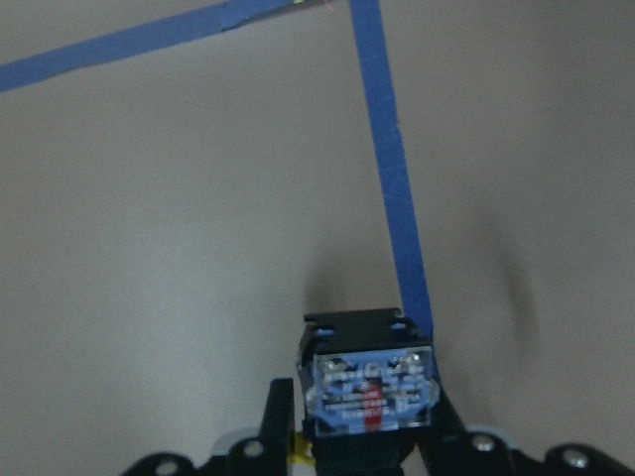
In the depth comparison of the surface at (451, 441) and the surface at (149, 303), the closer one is the surface at (451, 441).
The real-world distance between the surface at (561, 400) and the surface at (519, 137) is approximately 9.6 cm.
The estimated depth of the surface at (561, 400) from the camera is 16.7 cm.
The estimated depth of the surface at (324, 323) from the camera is 14.5 cm.
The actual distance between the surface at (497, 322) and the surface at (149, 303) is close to 13.2 cm.
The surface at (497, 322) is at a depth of 16.6 cm.
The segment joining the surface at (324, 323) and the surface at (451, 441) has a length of 4.9 cm.
